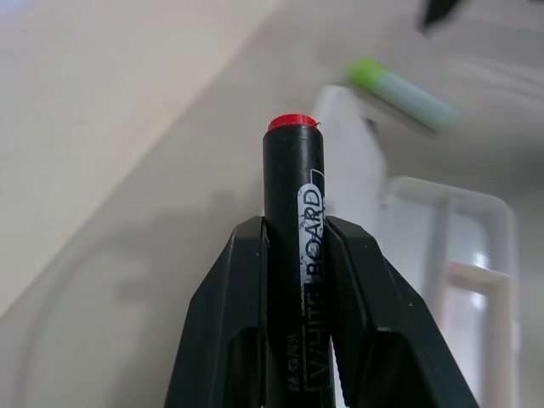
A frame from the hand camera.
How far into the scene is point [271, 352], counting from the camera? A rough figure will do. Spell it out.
eighty-one millimetres
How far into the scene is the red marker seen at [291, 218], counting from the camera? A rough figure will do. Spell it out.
eighty-eight millimetres
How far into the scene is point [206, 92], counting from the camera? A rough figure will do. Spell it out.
three hundred seventy-three millimetres
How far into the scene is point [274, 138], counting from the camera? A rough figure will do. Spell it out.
ninety-eight millimetres
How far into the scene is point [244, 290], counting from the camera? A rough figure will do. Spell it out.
sixty-four millimetres
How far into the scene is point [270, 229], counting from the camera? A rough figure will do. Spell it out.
ninety-one millimetres
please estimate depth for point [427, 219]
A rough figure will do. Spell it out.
two hundred thirty-nine millimetres
